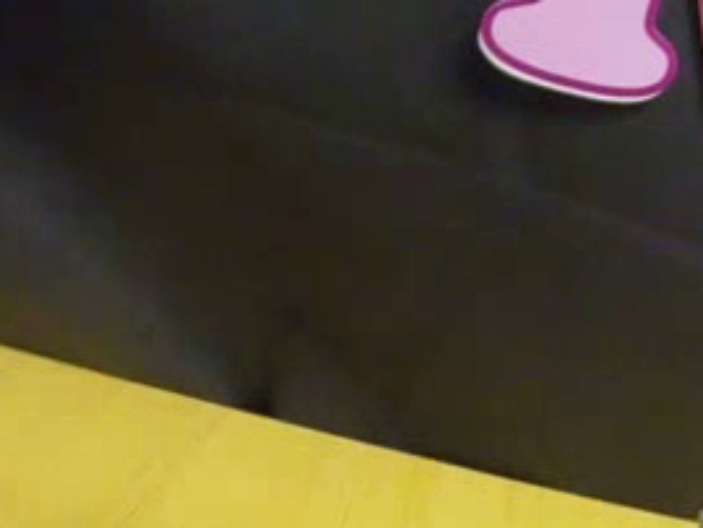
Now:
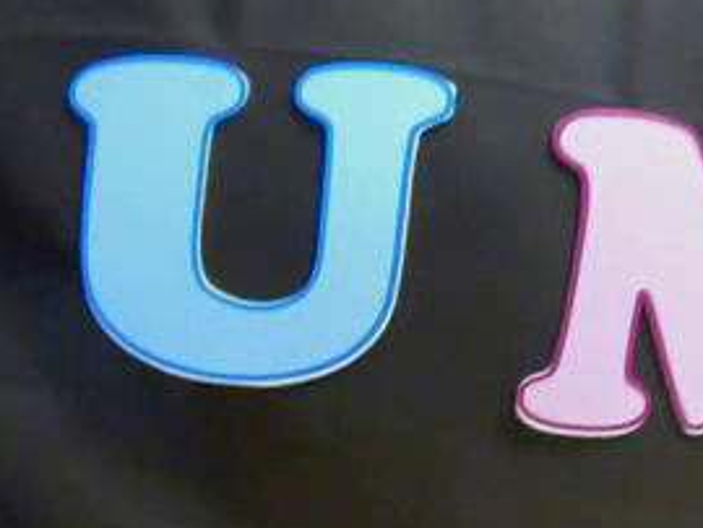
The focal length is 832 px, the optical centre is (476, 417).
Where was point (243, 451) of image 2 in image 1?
[114, 99]
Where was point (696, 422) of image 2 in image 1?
out of view
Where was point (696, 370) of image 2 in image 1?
out of view
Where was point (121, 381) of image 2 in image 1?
out of view
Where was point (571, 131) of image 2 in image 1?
out of view
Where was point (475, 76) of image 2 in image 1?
out of view
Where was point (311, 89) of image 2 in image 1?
out of view
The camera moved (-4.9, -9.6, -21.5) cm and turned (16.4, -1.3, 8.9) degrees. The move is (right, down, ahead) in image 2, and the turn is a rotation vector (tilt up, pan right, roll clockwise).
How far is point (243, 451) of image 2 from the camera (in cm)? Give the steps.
In image 1: (114, 99)
Lens distortion: too large to triangulate
Depth ≈ 73.9 cm
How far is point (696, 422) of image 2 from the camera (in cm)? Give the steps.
In image 1: out of view, so can't triangulate
Depth ≈ 73.8 cm
